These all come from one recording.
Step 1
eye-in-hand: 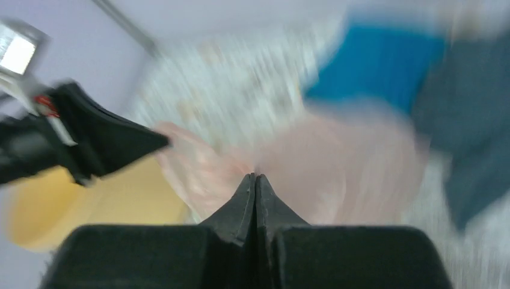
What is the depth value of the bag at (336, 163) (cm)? 47.3 cm
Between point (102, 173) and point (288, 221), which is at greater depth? Point (102, 173)
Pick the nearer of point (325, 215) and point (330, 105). Point (325, 215)
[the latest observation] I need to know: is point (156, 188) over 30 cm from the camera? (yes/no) Yes
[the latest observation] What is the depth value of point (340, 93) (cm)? 50.2 cm
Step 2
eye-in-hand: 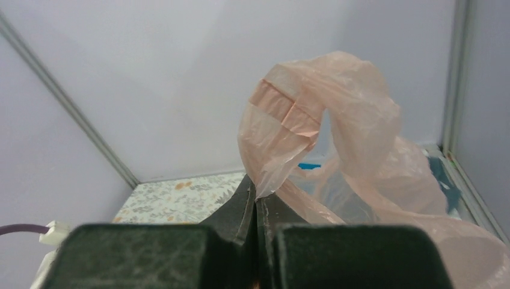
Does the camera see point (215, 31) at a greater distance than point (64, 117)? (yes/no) No
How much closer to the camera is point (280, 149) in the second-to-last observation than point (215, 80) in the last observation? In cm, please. 24.5 cm
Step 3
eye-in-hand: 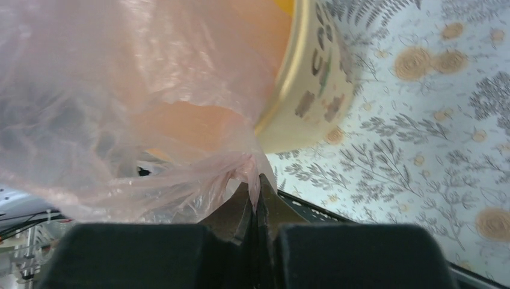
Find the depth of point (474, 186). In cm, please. 31.2 cm
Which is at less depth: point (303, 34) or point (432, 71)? Point (303, 34)
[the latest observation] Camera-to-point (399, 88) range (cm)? 35.5 cm
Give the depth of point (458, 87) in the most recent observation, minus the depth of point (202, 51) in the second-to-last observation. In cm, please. -41.3 cm
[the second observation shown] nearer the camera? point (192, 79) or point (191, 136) Point (192, 79)
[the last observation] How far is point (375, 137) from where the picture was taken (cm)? 37.2 cm
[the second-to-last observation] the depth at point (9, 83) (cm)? 77.6 cm
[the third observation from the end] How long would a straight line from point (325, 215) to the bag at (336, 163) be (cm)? 9.7 cm
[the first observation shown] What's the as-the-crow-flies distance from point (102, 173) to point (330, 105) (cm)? 41.3 cm
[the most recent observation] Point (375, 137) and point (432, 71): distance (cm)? 11.0 cm
